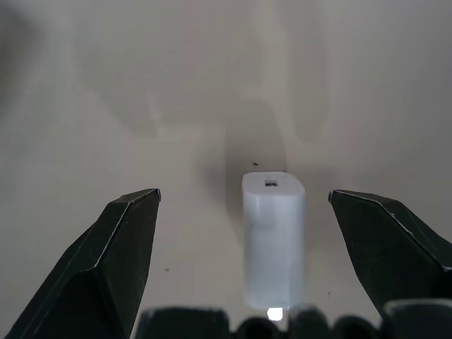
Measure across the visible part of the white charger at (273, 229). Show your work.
Real span: about 5.7 cm
Opposite edges: (273, 172), (273, 307)
Span in pixels = 307 - 172 = 135 px
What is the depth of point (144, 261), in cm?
8.5
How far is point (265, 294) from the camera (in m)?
0.11
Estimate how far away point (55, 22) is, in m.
0.12
